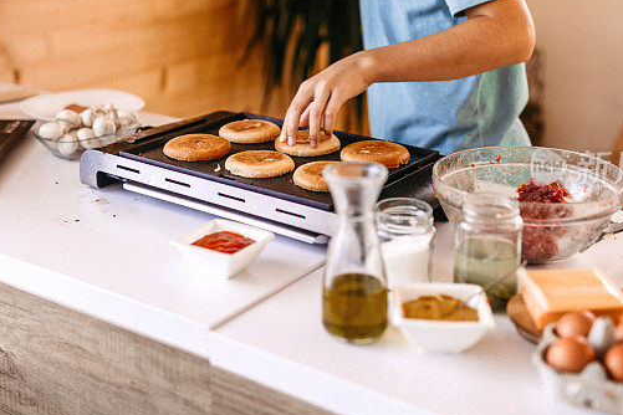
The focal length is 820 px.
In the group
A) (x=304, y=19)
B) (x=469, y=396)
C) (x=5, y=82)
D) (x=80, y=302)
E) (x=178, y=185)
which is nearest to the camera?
(x=469, y=396)

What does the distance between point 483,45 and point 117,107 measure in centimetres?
88

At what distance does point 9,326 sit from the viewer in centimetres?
129

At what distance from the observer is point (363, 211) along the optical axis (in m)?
0.92

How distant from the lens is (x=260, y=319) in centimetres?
103

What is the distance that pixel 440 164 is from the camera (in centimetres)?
131

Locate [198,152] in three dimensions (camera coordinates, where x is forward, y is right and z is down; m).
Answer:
(1.39, -0.19, -0.09)

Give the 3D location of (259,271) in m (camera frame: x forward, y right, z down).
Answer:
(1.17, -0.07, 0.09)

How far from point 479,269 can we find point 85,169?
2.52ft

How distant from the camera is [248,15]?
350 cm

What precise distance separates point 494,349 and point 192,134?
74 centimetres

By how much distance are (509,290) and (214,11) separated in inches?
102

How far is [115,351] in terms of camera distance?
1.15 metres

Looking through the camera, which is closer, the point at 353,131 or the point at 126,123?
the point at 126,123

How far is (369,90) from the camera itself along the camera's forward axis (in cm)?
186

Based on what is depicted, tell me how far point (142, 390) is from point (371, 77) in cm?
61

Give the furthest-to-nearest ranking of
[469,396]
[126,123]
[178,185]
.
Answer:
[126,123] > [178,185] > [469,396]

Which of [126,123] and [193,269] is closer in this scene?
[193,269]

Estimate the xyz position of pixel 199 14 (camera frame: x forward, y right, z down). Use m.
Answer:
(3.32, -0.46, -0.79)

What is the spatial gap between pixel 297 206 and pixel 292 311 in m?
0.20

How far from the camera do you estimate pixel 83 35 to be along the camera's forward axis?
113 inches

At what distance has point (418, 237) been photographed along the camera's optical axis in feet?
3.50

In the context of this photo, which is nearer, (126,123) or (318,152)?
(318,152)
